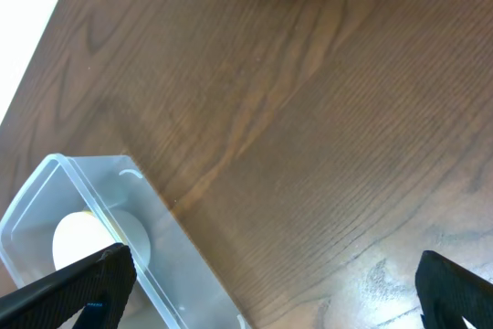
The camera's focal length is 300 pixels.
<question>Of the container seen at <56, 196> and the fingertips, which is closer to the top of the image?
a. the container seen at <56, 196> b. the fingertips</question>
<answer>a</answer>
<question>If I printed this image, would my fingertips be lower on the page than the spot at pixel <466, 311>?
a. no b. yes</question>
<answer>a</answer>
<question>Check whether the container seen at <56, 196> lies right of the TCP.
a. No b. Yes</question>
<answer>a</answer>
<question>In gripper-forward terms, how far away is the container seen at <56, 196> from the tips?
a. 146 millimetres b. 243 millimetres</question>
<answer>b</answer>
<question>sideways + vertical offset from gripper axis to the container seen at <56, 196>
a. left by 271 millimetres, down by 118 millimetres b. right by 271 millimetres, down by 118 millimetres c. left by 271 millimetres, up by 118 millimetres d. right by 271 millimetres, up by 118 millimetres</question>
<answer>a</answer>
